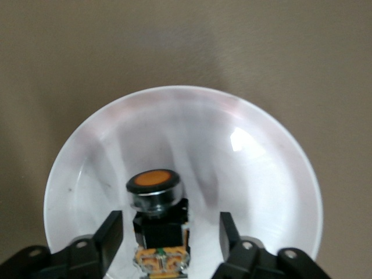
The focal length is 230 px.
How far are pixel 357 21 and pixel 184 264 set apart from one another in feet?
0.636

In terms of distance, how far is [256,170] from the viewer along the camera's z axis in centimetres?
15.7

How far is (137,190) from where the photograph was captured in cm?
13.3

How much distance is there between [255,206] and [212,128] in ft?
0.213

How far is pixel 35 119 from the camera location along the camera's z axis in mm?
160

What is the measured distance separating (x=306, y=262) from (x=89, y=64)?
0.169 meters

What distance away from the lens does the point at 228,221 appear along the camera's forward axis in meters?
0.138

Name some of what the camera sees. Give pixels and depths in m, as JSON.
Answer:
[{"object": "switch", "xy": [156, 192], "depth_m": 0.132}]

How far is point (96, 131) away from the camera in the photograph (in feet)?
0.495

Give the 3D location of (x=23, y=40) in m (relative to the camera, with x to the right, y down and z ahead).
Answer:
(-0.111, -0.068, 0.151)

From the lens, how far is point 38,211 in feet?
0.568

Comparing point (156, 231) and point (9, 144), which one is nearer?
point (156, 231)

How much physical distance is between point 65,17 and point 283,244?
0.220 meters

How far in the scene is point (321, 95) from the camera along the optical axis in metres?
0.154

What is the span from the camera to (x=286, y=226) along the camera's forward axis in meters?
0.162

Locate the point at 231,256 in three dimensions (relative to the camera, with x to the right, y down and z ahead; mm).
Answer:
(21, 54, 104)
